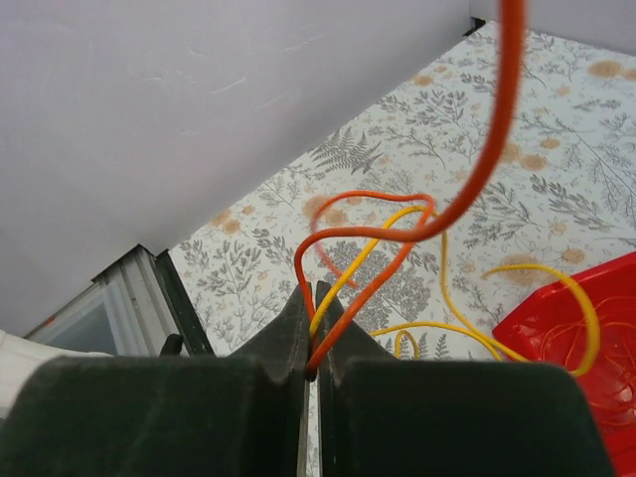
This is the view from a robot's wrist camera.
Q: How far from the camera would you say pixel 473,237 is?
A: 46.2 cm
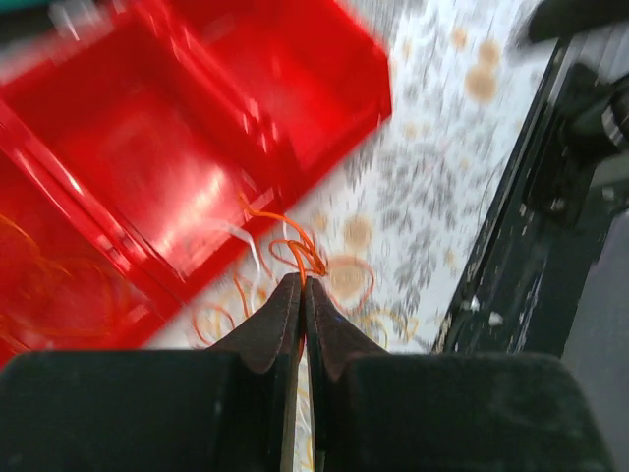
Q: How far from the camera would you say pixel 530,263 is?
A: 40.2 cm
